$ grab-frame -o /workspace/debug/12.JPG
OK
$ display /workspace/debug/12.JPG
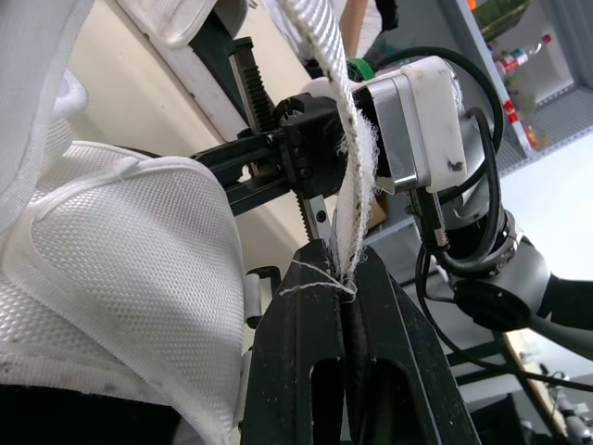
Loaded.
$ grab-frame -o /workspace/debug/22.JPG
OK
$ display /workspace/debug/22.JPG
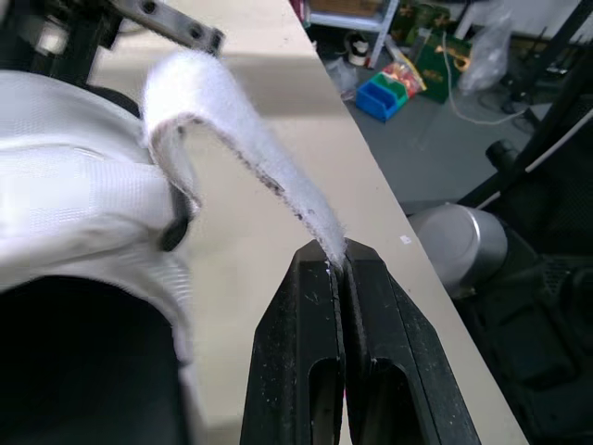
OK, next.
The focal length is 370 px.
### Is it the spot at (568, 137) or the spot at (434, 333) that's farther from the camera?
the spot at (568, 137)

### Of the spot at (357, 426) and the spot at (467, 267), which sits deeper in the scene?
the spot at (467, 267)

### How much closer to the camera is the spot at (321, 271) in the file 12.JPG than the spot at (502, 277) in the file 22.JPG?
9.9 inches

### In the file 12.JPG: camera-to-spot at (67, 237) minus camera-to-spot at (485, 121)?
-4.5 inches

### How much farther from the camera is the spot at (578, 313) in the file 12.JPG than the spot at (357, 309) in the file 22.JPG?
8.2 inches

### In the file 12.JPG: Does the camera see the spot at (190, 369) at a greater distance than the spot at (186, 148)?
nope

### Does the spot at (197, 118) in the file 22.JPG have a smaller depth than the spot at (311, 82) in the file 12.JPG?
yep

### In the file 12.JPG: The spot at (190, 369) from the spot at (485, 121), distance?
7.7 inches

